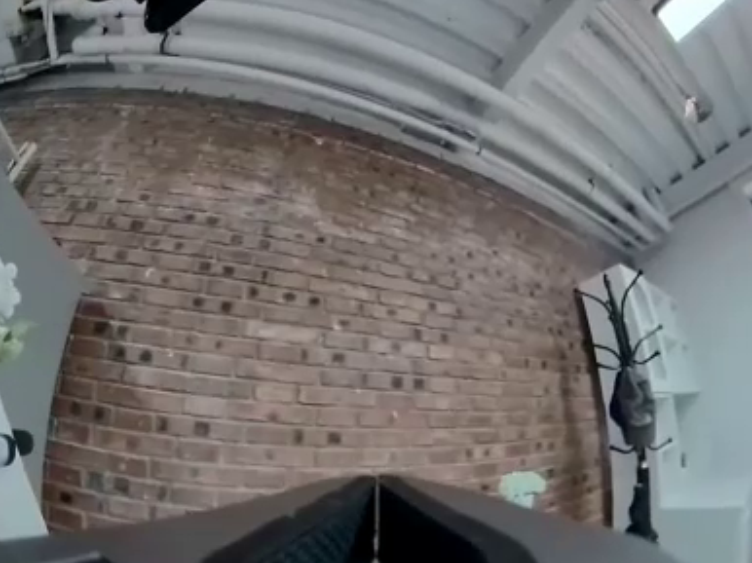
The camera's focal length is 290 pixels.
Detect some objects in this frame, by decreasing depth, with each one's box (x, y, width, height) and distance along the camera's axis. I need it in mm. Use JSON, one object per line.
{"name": "black coat rack", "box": [577, 271, 93, 273], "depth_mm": 818}
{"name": "white flower bouquet", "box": [499, 471, 48, 37], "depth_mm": 675}

